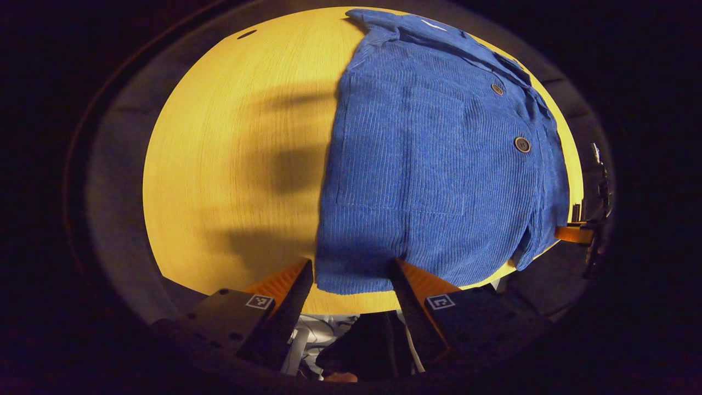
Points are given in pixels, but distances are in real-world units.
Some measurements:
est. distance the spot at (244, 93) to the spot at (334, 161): 144 mm
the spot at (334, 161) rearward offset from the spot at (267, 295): 54 mm
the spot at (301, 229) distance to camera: 143 mm
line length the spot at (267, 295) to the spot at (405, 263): 104 mm
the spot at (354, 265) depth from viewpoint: 142 mm
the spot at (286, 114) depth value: 133 mm
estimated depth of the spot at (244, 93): 130 mm
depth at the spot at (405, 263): 128 mm
